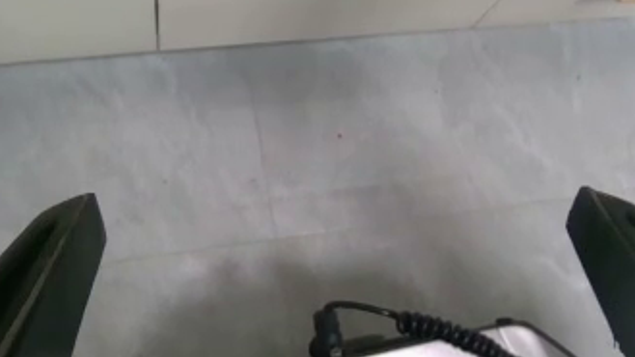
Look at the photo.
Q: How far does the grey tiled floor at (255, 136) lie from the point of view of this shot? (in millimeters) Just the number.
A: 831
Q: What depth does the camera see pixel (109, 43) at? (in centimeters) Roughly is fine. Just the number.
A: 73
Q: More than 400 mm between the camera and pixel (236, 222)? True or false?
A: True.
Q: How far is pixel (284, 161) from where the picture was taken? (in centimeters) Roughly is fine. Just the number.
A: 83
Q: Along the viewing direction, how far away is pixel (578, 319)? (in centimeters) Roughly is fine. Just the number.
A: 89
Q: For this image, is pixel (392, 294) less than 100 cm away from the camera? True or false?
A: True.
